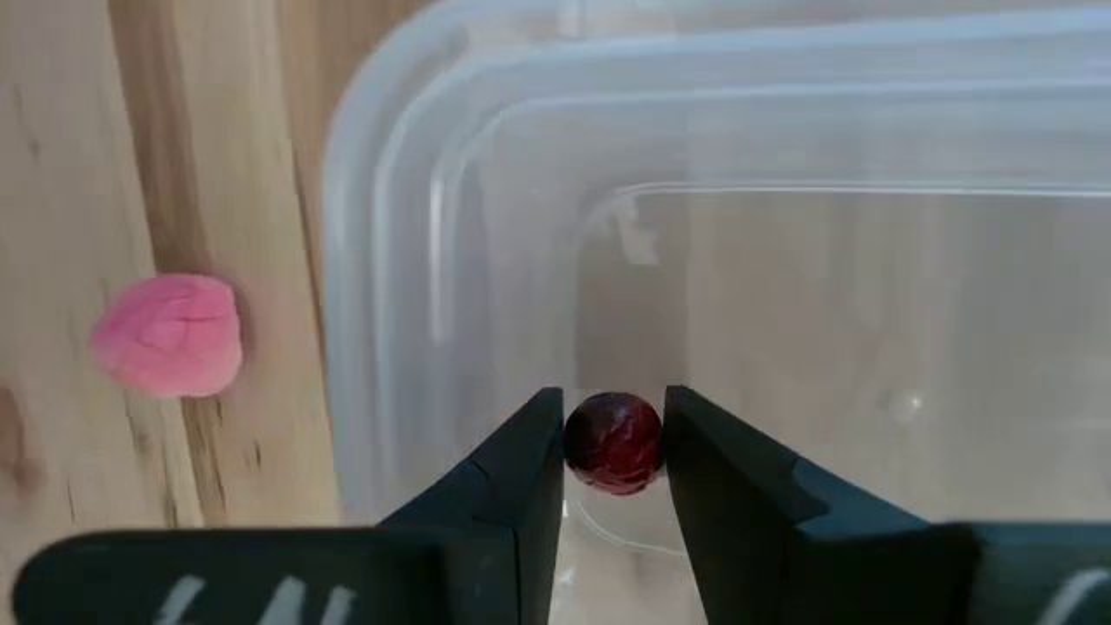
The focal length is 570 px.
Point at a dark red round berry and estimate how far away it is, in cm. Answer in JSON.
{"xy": [611, 431], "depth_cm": 9.8}
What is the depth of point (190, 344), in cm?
12.3
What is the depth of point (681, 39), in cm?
10.2
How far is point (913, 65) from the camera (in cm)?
9.6
